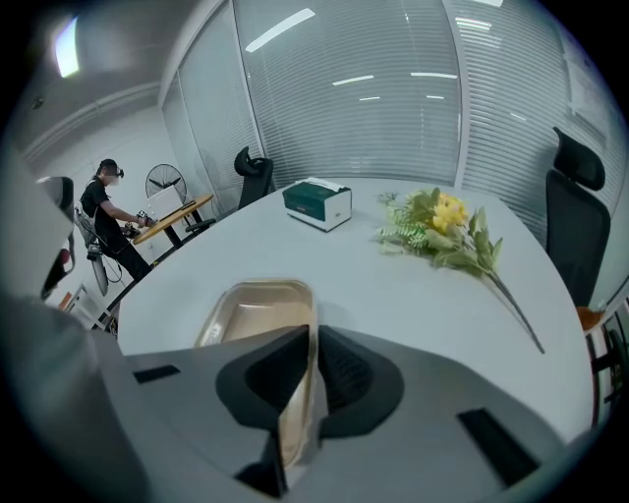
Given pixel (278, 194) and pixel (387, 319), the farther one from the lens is pixel (278, 194).
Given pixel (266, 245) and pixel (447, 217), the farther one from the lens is pixel (266, 245).
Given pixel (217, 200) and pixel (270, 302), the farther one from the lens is pixel (217, 200).
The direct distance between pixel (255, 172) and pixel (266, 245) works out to 63.1 cm.
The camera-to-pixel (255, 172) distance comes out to 72.0 cm.
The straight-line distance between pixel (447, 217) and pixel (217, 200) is 210.6 cm.
